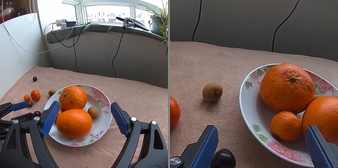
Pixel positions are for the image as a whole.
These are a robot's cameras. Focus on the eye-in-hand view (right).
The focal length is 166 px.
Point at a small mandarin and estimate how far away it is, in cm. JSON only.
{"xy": [285, 125], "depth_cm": 17.7}
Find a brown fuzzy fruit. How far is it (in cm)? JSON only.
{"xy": [212, 92], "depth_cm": 20.4}
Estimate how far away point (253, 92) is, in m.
0.221
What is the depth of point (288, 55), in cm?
37.6
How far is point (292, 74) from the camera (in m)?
0.204
